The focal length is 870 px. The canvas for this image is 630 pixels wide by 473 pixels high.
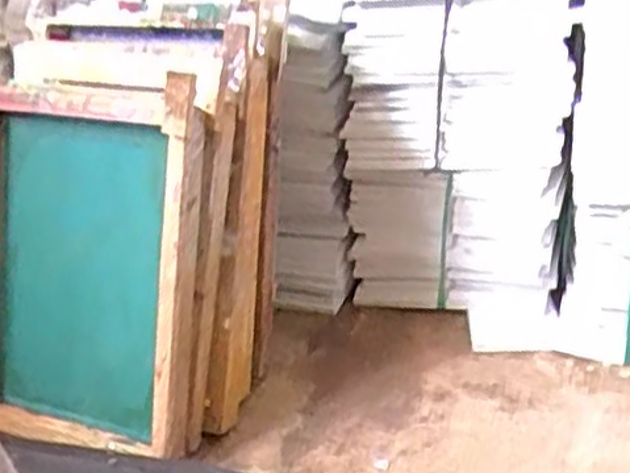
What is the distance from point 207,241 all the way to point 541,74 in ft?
1.299

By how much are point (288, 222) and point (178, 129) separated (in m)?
0.308

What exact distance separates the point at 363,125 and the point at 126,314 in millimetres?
352

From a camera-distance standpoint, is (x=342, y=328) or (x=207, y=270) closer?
(x=207, y=270)

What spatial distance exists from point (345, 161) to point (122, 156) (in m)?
0.304

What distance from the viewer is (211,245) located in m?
0.909

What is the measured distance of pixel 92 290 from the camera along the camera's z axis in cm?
93.9

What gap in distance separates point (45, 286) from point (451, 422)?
0.469 meters

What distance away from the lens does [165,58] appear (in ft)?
3.080

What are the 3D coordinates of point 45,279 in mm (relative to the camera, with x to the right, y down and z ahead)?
(-292, 47, 961)

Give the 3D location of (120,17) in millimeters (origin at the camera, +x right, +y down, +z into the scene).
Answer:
(-225, -253, 1020)

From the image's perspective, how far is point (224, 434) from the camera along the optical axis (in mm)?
955

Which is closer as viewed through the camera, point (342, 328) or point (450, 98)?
point (450, 98)

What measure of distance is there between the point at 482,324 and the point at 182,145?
48.6 centimetres

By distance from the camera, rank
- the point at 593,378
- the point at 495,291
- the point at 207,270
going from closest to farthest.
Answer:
1. the point at 207,270
2. the point at 593,378
3. the point at 495,291

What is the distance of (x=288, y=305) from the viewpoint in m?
1.160

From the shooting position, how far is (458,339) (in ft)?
3.723

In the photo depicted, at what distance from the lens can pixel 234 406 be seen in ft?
3.185

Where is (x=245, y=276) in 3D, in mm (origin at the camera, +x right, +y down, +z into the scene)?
(-76, 43, 957)

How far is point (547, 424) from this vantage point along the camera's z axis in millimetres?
945

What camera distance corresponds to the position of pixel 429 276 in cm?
113.6

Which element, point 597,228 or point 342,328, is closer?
point 597,228

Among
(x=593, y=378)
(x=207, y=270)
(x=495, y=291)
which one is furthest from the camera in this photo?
(x=495, y=291)
